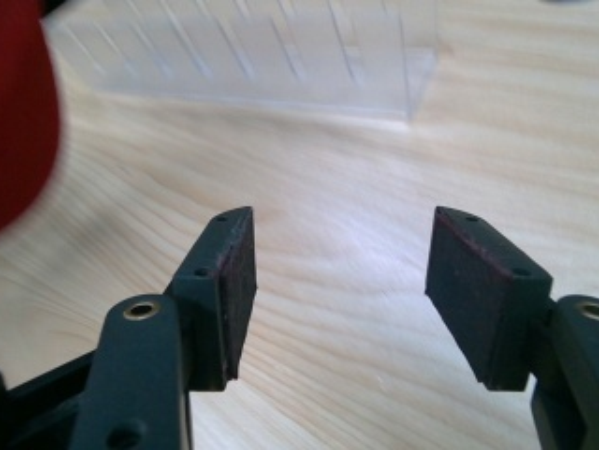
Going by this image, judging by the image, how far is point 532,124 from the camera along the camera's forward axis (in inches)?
8.48

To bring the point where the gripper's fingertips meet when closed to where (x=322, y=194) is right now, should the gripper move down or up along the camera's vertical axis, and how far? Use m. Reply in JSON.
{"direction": "up", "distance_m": 0.024}

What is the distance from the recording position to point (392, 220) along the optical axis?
0.680 feet

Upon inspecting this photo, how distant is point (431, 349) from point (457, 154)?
0.107m

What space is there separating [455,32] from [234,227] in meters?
0.257

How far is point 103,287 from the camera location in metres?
0.236

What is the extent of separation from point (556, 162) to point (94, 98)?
347 millimetres

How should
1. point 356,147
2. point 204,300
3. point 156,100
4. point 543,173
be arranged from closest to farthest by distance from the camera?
point 204,300 < point 543,173 < point 356,147 < point 156,100

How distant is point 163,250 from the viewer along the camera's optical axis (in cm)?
23.8

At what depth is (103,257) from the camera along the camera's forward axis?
248 millimetres

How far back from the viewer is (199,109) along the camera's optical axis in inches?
11.90

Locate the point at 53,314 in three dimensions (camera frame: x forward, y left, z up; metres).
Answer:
(0.235, 0.141, -0.051)

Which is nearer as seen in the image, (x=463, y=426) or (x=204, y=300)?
(x=204, y=300)

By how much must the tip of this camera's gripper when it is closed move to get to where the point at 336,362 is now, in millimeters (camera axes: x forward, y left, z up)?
(66, -4, -54)

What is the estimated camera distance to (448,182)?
0.210 meters

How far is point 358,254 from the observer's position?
203 mm

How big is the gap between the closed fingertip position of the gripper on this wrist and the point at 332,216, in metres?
0.107

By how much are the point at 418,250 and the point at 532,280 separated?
0.415 feet

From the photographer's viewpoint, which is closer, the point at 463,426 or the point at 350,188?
the point at 463,426

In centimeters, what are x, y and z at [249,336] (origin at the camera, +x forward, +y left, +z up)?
(19.6, 2.3, -5.3)

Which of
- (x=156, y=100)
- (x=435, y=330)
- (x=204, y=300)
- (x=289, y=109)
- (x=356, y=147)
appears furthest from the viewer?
(x=156, y=100)

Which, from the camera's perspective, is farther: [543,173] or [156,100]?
[156,100]

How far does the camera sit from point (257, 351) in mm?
190

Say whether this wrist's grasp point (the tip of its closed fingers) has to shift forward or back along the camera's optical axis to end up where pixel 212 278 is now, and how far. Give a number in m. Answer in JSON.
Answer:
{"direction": "back", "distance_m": 0.042}

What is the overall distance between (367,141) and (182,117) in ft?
0.474

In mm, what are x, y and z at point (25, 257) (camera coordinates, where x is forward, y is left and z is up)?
(267, 177, -21)
